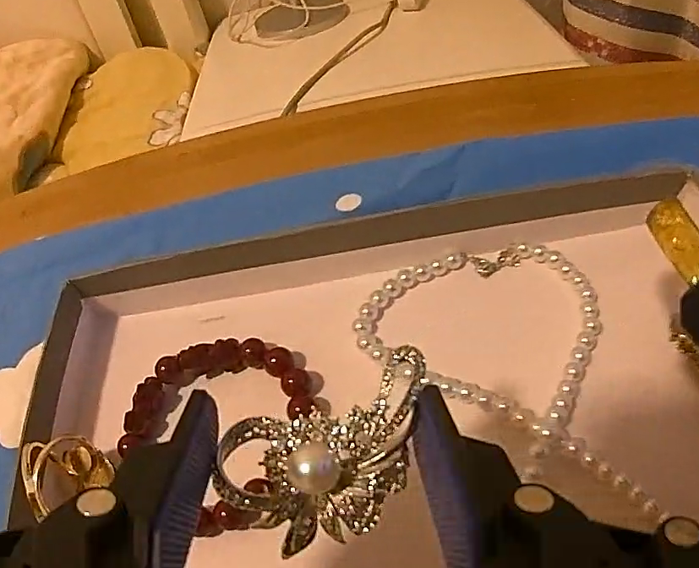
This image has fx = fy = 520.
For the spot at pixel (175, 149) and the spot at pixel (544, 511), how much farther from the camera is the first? 248 mm.
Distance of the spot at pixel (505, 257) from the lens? 215 mm.
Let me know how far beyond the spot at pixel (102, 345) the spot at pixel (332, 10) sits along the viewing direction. 525 mm.
